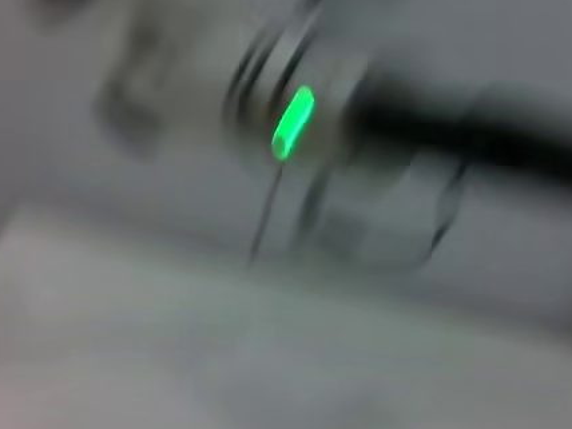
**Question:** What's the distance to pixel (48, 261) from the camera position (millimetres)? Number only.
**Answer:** 684

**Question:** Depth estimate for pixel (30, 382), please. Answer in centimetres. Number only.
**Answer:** 52.4

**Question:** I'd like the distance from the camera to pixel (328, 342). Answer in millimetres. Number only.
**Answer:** 670

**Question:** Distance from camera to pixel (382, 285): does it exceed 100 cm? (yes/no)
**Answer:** No

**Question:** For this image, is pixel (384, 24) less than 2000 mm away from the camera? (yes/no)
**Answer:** Yes

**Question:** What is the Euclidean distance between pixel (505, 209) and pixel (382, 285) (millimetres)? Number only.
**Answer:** 145

